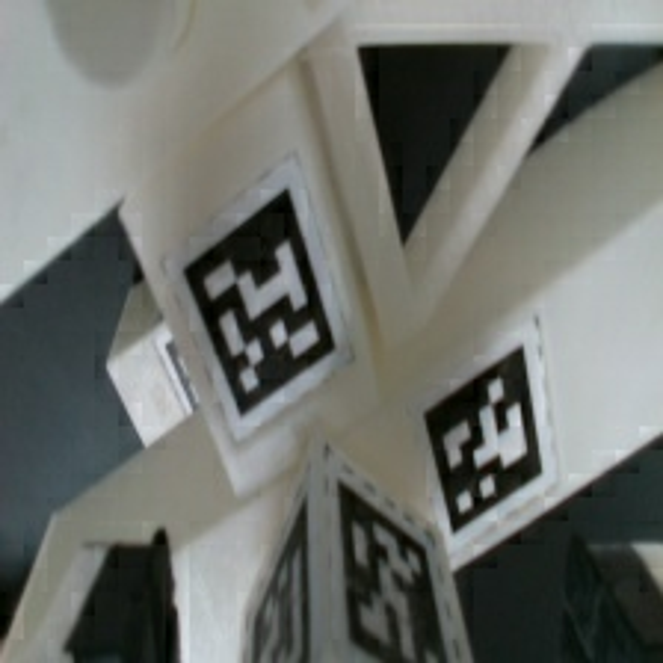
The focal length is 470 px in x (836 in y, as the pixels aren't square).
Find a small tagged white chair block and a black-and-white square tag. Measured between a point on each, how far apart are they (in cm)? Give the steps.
Small tagged white chair block: at (350, 575), depth ~ 7.3 cm
Black-and-white square tag: at (256, 288), depth ~ 8.2 cm
Gap in the image plane ~ 3.1 cm
Depth gap = 8.2 - 7.3 = 0.9 cm
Straight-line distance = sqrt(gap in the image plane**2 + depth gap**2) = sqrt(3.1**2 + 0.9**2) = 3.2 cm
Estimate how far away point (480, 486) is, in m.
0.099
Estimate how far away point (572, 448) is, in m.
0.098
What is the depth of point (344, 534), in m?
0.077
